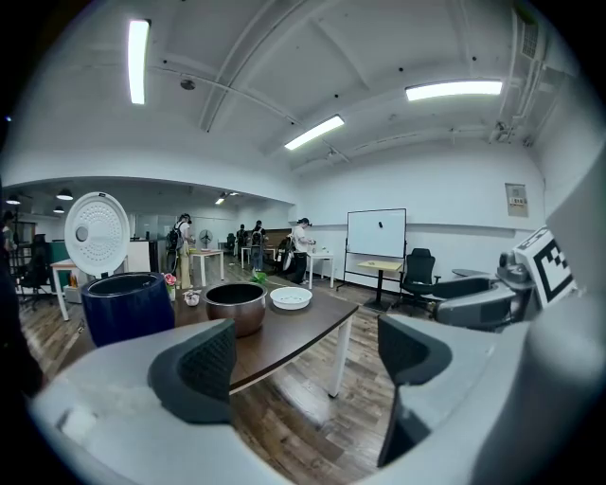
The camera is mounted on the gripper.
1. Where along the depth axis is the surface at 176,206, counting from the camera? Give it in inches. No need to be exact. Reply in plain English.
The depth of the surface at 176,206 is 168 inches.
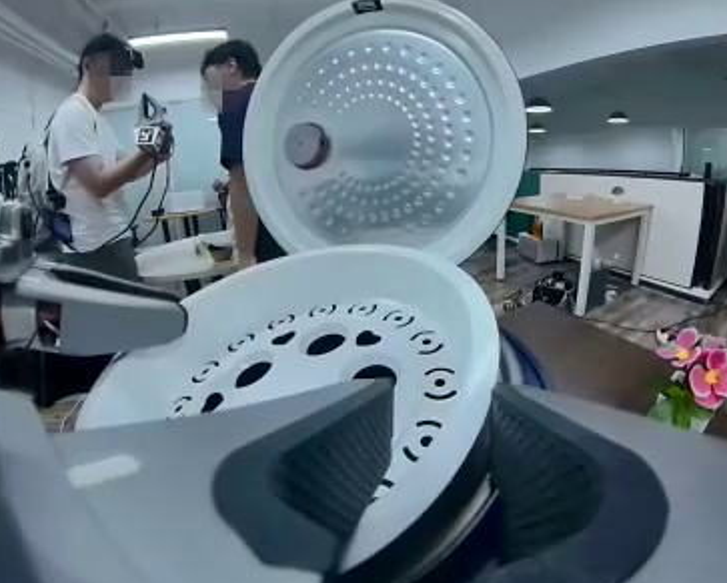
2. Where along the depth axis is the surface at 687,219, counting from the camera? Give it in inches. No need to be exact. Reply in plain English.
The depth of the surface at 687,219 is 54 inches.
